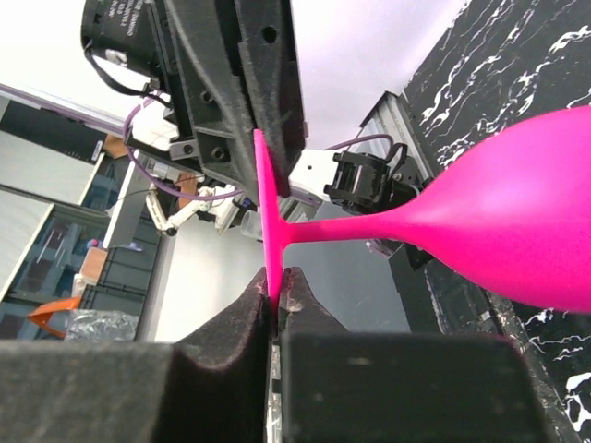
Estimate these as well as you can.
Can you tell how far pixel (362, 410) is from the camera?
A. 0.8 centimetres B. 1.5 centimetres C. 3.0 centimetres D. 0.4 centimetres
C.
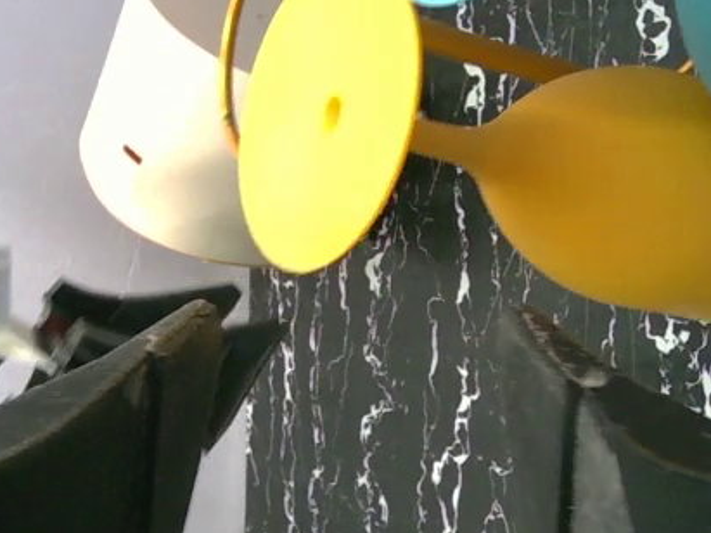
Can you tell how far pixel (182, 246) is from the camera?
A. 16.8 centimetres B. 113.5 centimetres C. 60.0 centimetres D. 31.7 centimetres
C.
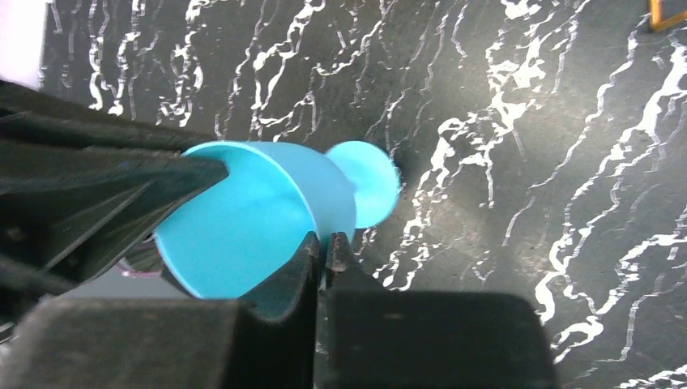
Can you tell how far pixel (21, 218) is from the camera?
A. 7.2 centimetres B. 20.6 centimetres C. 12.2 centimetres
C.
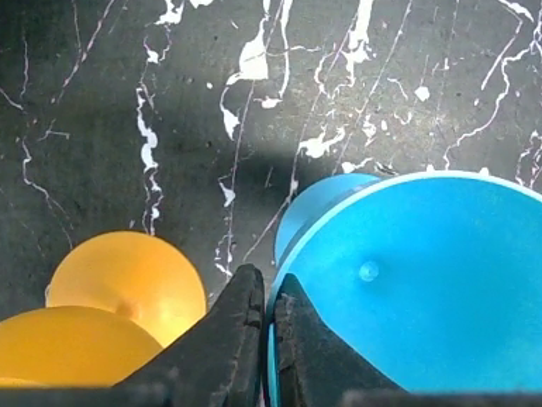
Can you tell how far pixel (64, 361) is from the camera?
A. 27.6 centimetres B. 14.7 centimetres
B.
